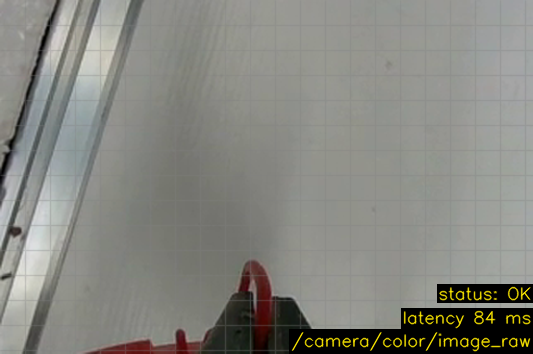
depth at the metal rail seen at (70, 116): 32 centimeters.
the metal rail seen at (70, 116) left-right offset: Left 9 centimeters.
